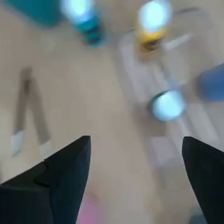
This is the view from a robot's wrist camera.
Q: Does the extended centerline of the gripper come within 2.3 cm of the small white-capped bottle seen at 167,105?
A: no
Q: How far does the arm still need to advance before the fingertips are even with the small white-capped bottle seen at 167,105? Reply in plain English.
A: Approx. 10.2 cm.
